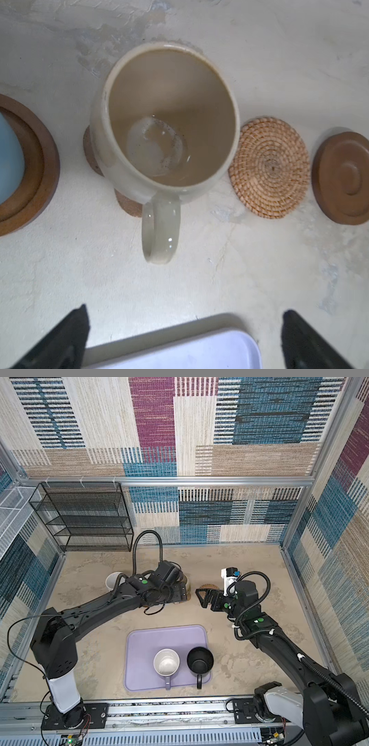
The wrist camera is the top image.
the beige mug located at 169,135 left/right of gripper: left
the beige mug located at 169,135 camera range (mm): 227
Up or down in image to aim the jaws at the beige mug located at 169,135: up
